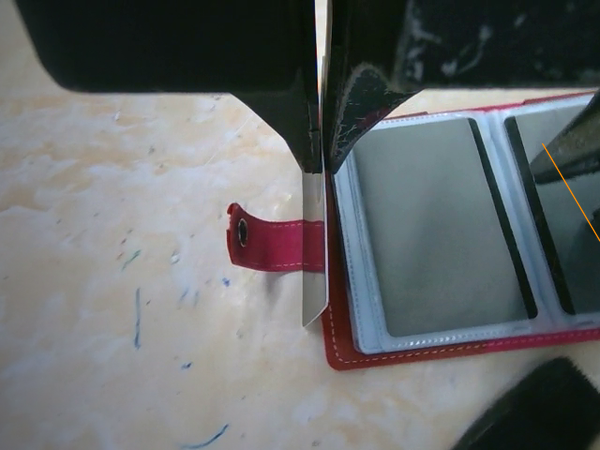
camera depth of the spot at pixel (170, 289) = 17 centimeters.
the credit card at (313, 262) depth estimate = 16 centimeters.
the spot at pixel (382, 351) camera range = 15 centimeters.
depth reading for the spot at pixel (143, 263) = 18 centimeters.
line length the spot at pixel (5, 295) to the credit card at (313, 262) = 14 centimeters.
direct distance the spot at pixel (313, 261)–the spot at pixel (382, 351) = 4 centimeters.
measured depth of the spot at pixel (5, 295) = 18 centimeters.
